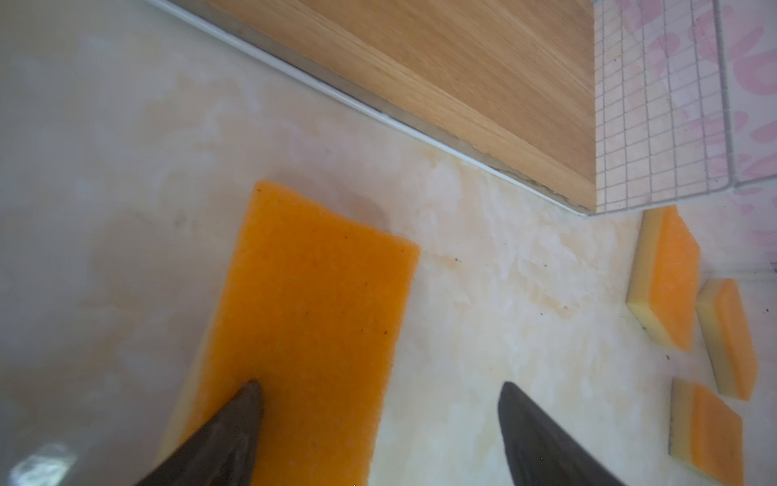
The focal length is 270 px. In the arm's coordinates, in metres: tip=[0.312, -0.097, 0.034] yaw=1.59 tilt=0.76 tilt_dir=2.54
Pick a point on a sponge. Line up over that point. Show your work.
Sponge: pixel (303, 331)
Where the gripper would land: (360, 388)
Offset right in the image ~ -0.023 m
Offset up in the image ~ 0.021 m
Image right, in the arm's axes = (cos(yaw), sin(yaw)) = (cos(1.59), sin(1.59)) = (-0.019, 1.000)
Image up, in the arm's axes = (-sin(yaw), cos(yaw)) = (-1.000, -0.019)
Move = offset right * image right + offset up * image up = -0.023 * (-0.019, 1.000) + 0.021 * (-1.000, -0.019) = (-0.021, -0.023) m
New position = tip + move = (0.312, -0.097) + (-0.021, -0.023) = (0.291, -0.120) m
Distance to move = sqrt((-0.021)**2 + (-0.023)**2) = 0.031 m
Lined up already (within 0.02 m)? 0.031 >= 0.02, so no
